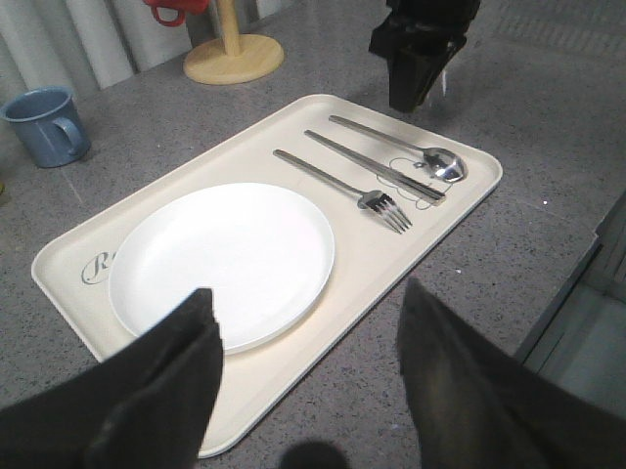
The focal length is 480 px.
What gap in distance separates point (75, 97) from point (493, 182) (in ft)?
1.938

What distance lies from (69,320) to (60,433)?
1.140 feet

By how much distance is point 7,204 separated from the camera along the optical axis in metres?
0.516

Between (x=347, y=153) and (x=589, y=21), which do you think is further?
(x=589, y=21)

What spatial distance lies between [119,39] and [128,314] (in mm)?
506

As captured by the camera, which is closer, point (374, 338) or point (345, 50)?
point (374, 338)

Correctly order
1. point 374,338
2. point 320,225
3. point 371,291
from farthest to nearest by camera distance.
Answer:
point 320,225 → point 371,291 → point 374,338

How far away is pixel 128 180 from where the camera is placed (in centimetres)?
52.7

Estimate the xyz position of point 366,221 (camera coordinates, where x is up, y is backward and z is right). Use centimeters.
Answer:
(-0.8, -43.2, 4.7)

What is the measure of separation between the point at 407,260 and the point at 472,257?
52 millimetres

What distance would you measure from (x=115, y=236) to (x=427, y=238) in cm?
28.6

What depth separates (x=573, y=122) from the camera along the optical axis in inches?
20.02

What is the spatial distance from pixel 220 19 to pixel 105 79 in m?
0.194

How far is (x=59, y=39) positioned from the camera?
26.02 inches

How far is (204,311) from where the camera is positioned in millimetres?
104

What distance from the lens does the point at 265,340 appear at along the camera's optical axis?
340 millimetres

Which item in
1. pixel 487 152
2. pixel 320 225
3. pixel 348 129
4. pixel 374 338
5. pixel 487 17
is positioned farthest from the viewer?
pixel 487 17

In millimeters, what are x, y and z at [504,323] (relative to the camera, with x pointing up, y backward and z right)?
(-79, -342, 135)

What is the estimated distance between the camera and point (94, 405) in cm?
6.8

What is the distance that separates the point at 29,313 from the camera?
397 mm

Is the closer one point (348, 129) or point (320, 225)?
point (320, 225)

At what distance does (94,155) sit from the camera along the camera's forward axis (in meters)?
0.573

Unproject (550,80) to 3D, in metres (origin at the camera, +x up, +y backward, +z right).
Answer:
(0.158, -0.577, 0.282)
